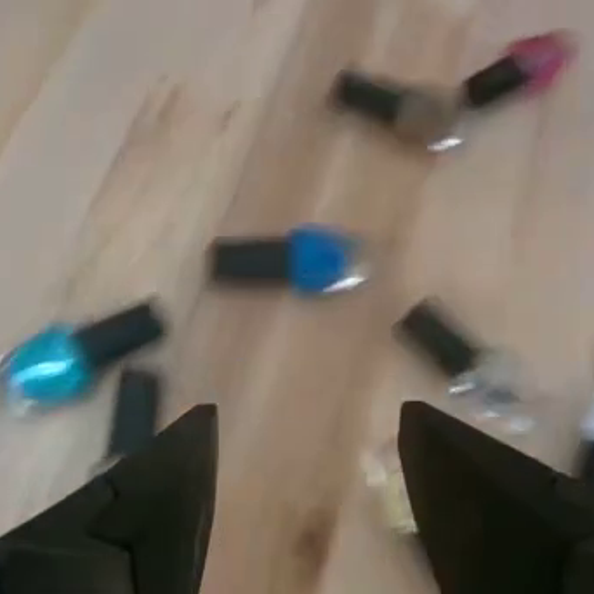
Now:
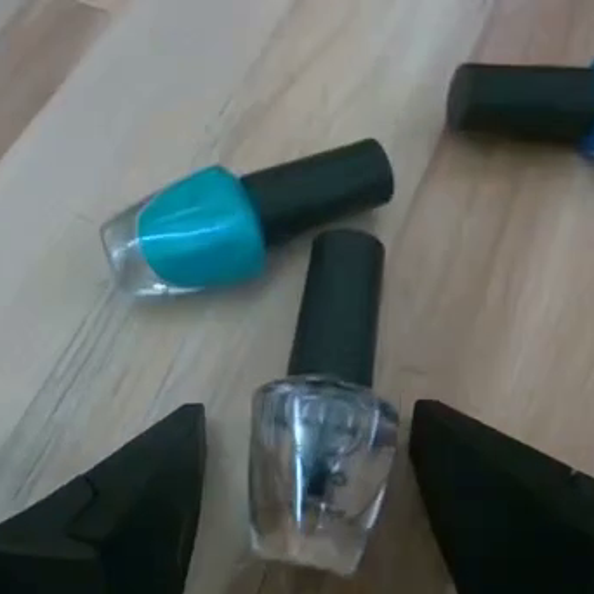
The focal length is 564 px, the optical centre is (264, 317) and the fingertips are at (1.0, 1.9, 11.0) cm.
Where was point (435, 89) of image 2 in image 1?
[200, 248]
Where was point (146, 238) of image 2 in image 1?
[18, 377]
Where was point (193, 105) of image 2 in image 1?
[41, 264]
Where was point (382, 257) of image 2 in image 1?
[156, 382]
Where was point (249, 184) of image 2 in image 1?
[79, 337]
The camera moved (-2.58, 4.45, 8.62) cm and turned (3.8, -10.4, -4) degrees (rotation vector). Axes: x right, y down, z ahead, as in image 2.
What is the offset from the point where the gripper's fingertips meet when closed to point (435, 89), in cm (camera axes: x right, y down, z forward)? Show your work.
Match in image 1: (200, 248)
Lens distortion: small
With the camera's turn undone = (200, 248) rotated by (-3.8, 10.4, 4) degrees = (306, 285)
Parallax in y = 285 - 89 = 196 px
Pixels from centre = 285 - 317 = -32 px
Depth = (focal length × move down - pixels from centre × move ahead) / parallax = (564 × 4.45 - (-32) × 8.62) / 196 = (2509.8 - (-275.84)) / 196 = 2785.64 / 196 = 14.2 cm
Right of the camera = (x - centre x) × depth / focal length = (435 - 264) × 14.2 / 564 = 4.3 cm
Down from the camera = (y - centre y) × depth / focal length = (89 - 317) × 14.2 / 564 = -5.7 cm
Offset = (right, down, depth) - fingertips = (4.3, -5.7, 14.2) - (1.0, 1.9, 11.0) = (3.3, -7.6, 3.2) cm
Between the fingers? no
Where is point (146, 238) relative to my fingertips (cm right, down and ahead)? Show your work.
Match in image 1: (18, 377)
Lens distortion: small
With the camera's turn undone = (18, 377) rotated by (-3.8, 10.4, 4) degrees = (126, 397)
Parallax in y = 397 - 238 = 159 px
Pixels from centre = 397 - 317 = 80 px
Depth = (focal length × move down - pixels from centre × move ahead) / parallax = (564 × 4.45 - 80 × 8.62) / 159 = (2509.8 - 689.6) / 159 = 1820.2 / 159 = 11.4 cm
Right of the camera = (x - centre x) × depth / focal length = (146 - 264) × 11.4 / 564 = -2.4 cm
Down from the camera = (y - centre y) × depth / focal length = (238 - 317) × 11.4 / 564 = -1.6 cm
Offset = (right, down, depth) - fingertips = (-2.4, -1.6, 11.4) - (1.0, 1.9, 11.0) = (-3.4, -3.5, 0.4) cm
Between the fingers? no
